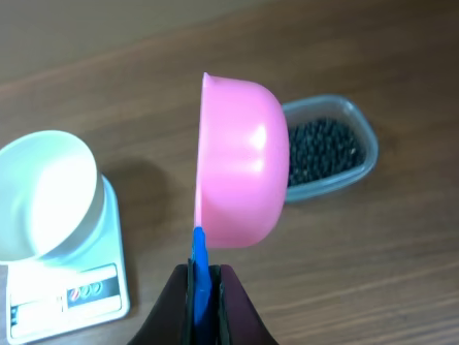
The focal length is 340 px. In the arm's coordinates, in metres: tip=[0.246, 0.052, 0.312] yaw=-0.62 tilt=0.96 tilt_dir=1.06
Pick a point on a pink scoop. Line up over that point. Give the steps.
Pink scoop: at (243, 132)
Going straight down, the gripper lands at: (249, 333)
Offset right in the image ~ 0.013 m
Offset up in the image ~ 0.045 m
Image right, in the arm's axes = (cos(yaw), sin(yaw)) = (cos(-0.62), sin(-0.62)) = (0.814, -0.581)
Image up, in the arm's axes = (-sin(yaw), cos(yaw)) = (0.581, 0.814)
Move = offset right * image right + offset up * image up = 0.013 * (0.814, -0.581) + 0.045 * (0.581, 0.814) = (0.037, 0.029) m
Target = tip + move = (0.246, 0.052) + (0.037, 0.029) = (0.283, 0.081) m
Distance to move = sqrt(0.037**2 + 0.029**2) = 0.047 m
Lined up already (within 0.02 m)? 0.047 >= 0.02, so no
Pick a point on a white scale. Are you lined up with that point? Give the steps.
White scale: at (67, 293)
Going straight down, the gripper lands at: (249, 333)
Offset right in the image ~ -0.219 m
Offset up in the image ~ 0.040 m
Image right, in the arm's axes = (cos(yaw), sin(yaw)) = (cos(-0.62), sin(-0.62)) = (0.814, -0.581)
Image up, in the arm's axes = (-sin(yaw), cos(yaw)) = (0.581, 0.814)
Move = offset right * image right + offset up * image up = -0.219 * (0.814, -0.581) + 0.040 * (0.581, 0.814) = (-0.155, 0.160) m
Target = tip + move = (0.246, 0.052) + (-0.155, 0.160) = (0.091, 0.212) m
Distance to move = sqrt((-0.155)**2 + 0.160**2) = 0.223 m
Lined up (within 0.02 m)? 0.223 >= 0.02, so no
